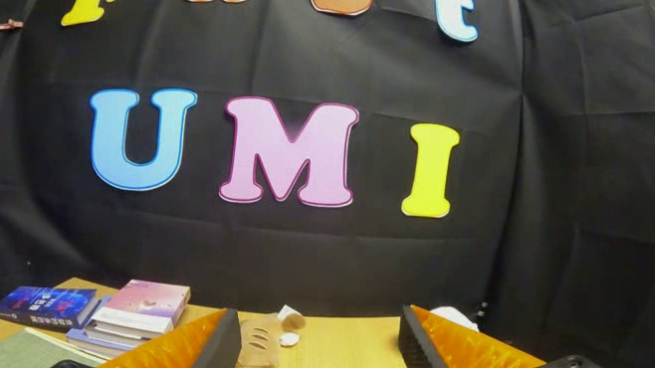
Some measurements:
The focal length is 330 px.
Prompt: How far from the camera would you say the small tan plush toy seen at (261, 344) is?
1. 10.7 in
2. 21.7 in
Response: 2.

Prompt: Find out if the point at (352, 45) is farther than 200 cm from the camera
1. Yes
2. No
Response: 2.

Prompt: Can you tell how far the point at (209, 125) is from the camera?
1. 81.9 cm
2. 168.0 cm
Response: 1.

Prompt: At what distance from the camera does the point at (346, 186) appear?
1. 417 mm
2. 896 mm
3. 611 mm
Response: 2.

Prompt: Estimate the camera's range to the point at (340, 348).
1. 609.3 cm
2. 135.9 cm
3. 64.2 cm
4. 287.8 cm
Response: 3.

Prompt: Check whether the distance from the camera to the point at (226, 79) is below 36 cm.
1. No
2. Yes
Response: 1.

